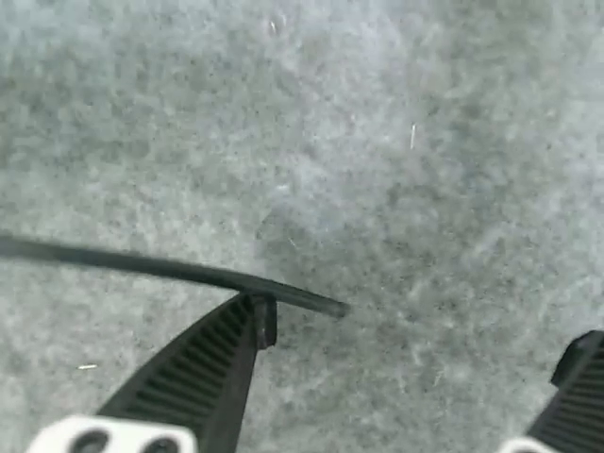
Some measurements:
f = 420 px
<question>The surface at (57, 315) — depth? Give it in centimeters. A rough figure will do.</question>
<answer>Somewhere near 12 centimeters.</answer>
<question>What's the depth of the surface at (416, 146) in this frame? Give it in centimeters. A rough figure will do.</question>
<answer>Somewhere near 13 centimeters.</answer>
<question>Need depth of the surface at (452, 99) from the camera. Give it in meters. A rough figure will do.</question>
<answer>Depth: 0.13 meters.</answer>
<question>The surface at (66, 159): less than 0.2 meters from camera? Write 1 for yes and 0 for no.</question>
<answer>1</answer>
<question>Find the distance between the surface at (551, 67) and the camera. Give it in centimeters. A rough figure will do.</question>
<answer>Looks like 13 centimeters.</answer>
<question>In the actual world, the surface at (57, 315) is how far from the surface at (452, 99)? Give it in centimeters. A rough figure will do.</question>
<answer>It comes to 13 centimeters.</answer>
